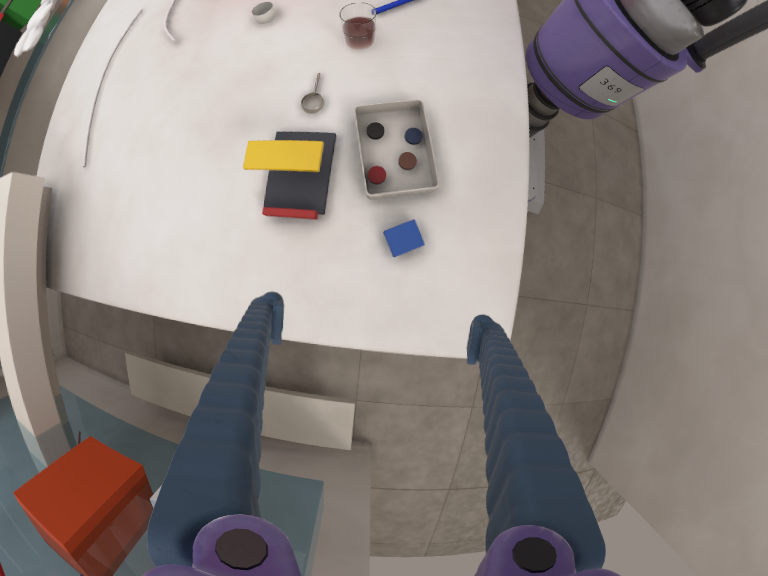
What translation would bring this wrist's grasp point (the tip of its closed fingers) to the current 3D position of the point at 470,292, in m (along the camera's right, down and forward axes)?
(0.173, -0.031, 0.251)

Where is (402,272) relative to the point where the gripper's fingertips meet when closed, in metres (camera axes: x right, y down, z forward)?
(0.041, -0.068, 0.243)

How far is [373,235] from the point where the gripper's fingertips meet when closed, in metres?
0.27

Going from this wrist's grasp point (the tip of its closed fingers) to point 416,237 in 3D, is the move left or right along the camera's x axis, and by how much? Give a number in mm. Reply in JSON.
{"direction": "right", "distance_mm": 64}

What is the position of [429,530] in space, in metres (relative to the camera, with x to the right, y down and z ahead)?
(0.306, 1.633, 1.508)

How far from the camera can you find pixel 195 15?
1.479 feet

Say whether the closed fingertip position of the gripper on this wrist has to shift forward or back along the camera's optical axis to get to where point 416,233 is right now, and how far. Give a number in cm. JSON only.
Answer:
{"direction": "forward", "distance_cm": 21.1}

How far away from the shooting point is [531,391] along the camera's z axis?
126 millimetres

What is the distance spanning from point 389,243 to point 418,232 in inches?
2.15

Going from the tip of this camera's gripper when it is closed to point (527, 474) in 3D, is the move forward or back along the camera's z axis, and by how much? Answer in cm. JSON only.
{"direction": "back", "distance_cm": 23.5}

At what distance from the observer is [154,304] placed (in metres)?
0.54

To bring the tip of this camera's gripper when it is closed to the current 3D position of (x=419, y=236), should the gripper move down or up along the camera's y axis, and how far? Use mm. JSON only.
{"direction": "up", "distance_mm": 130}

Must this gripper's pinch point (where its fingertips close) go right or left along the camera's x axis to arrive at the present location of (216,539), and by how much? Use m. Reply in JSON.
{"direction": "left", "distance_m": 0.021}

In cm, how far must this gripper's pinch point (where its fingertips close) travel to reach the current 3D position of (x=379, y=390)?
117.3

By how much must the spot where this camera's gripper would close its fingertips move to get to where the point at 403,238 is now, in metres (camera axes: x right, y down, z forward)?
(0.041, -0.126, 0.211)

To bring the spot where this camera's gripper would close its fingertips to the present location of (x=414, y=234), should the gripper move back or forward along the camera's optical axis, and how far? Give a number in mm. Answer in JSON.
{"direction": "forward", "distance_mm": 211}

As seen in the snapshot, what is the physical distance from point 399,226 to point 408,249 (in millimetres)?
43

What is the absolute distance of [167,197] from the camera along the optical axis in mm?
512

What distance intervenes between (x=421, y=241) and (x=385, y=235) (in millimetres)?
64

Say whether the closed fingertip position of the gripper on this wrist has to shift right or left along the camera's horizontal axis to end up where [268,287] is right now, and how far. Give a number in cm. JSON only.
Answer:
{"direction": "left", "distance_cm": 21.5}
